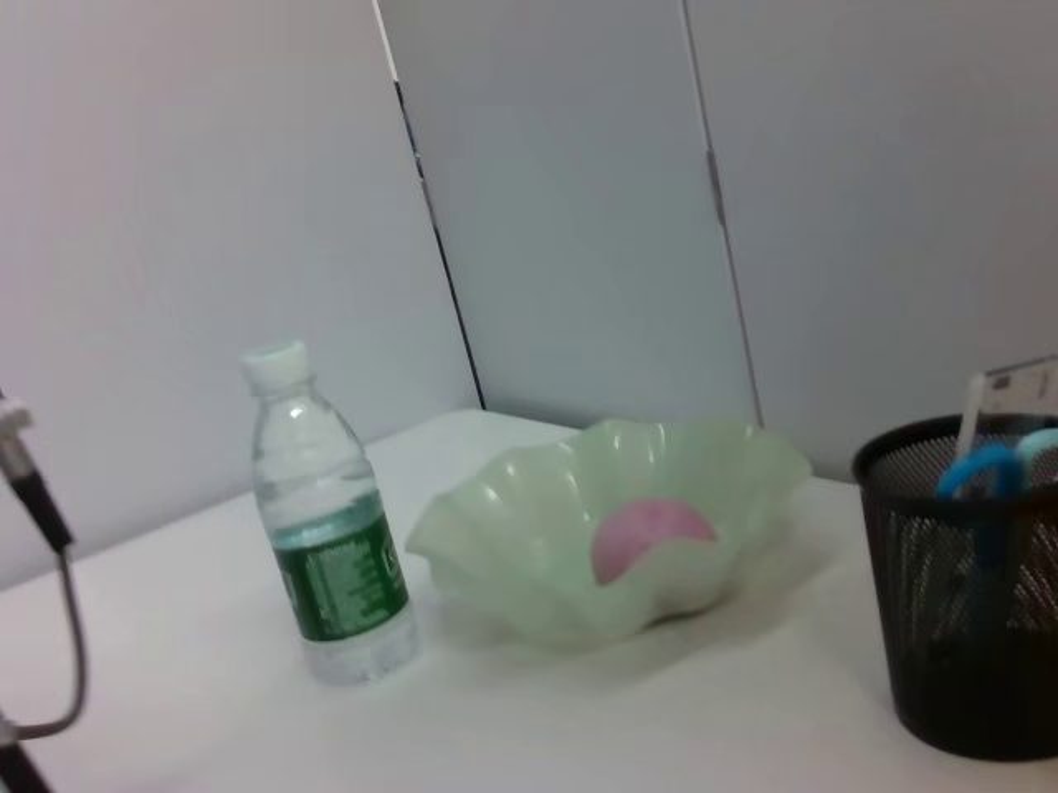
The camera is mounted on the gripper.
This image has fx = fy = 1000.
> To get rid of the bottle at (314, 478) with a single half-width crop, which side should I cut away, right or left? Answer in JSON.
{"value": "left"}
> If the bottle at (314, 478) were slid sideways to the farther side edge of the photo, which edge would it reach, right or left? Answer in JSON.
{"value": "right"}
